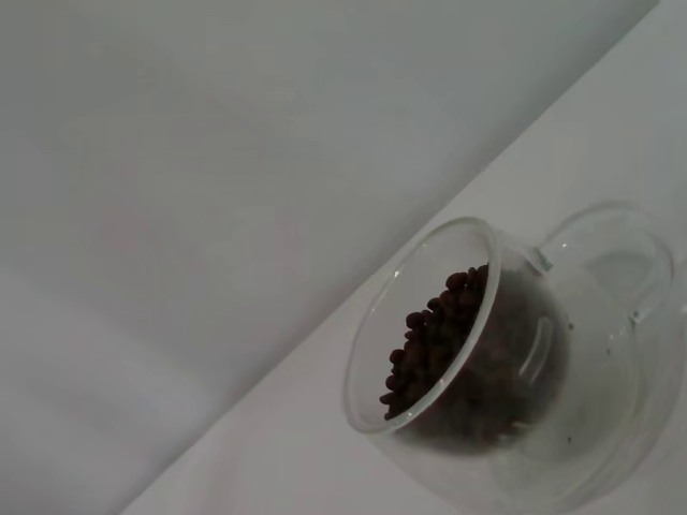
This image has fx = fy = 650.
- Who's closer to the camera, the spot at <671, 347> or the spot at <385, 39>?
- The spot at <671, 347>
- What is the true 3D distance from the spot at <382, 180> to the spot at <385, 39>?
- 10.4 cm
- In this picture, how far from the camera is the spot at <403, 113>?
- 44.2 cm
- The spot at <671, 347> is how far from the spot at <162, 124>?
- 36.6 cm
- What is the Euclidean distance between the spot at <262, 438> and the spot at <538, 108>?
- 32.4 cm
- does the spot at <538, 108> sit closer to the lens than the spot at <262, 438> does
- Yes
